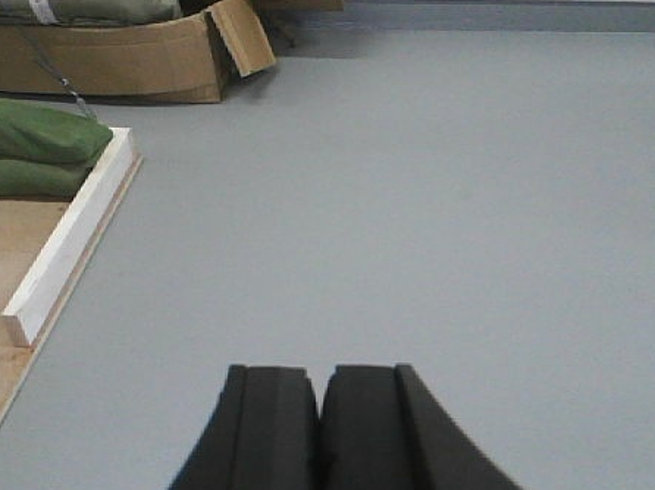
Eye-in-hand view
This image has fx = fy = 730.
**For this image, determine the depth of point (502, 43). Use centimetres. Write numbers in words.**
Two hundred thirty-nine centimetres.

**Any idea how far point (510, 79) is from point (237, 295) in centimetres? Write numbers in words.**
One hundred nineteen centimetres.

**How much further from the camera does point (510, 79) appear to be than point (141, 225) in centimetres? Write numbers in words.**
Fifty-three centimetres.

**Is point (237, 295) nearer than 110 centimetres to the camera or not?**
No.

